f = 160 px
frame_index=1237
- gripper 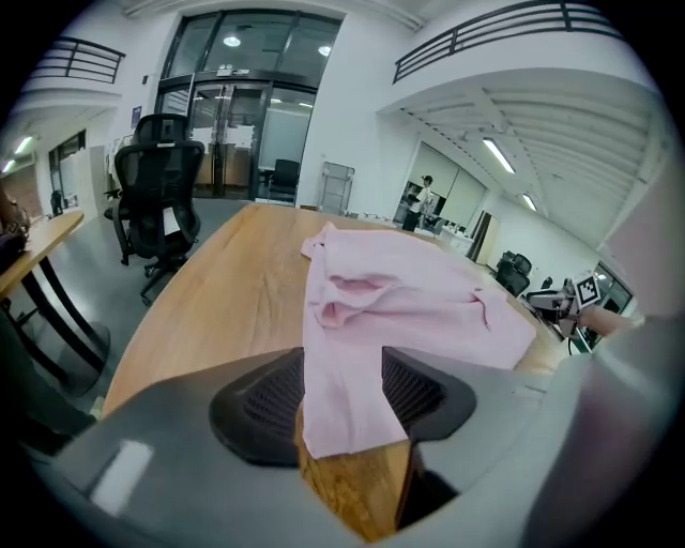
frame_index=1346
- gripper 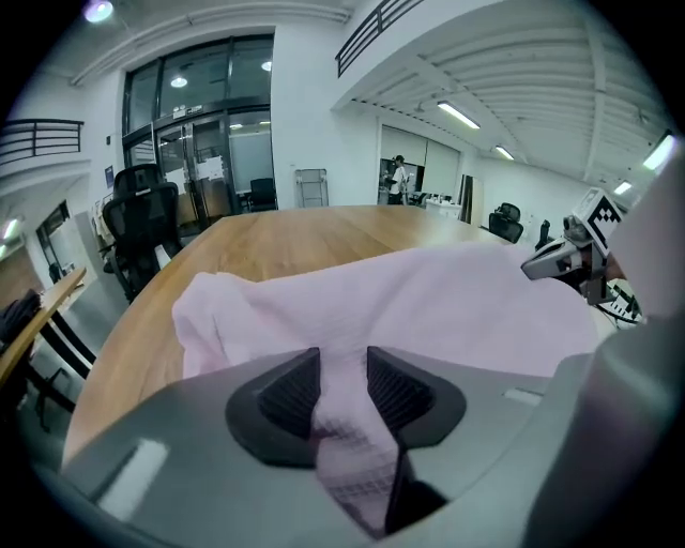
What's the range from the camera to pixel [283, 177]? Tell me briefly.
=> Roughly 2.90 m from the viewpoint.
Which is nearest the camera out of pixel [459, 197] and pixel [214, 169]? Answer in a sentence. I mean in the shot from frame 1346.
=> That's pixel [214, 169].
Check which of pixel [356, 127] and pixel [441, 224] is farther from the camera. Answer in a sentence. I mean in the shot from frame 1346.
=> I'd go with pixel [356, 127].
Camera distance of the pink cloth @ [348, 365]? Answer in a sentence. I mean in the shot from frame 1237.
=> I'd estimate 0.15 m.
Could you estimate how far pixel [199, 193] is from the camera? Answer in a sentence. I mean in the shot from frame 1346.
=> I'd estimate 2.61 m.
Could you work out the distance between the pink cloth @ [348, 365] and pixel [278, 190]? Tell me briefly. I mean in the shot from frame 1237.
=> About 3.31 m apart.
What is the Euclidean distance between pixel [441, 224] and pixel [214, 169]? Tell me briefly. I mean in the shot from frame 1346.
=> 4.06 m
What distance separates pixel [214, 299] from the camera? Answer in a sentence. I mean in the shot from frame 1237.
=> It's 0.17 m away.
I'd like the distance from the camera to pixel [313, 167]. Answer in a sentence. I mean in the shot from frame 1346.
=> I'd estimate 2.99 m.
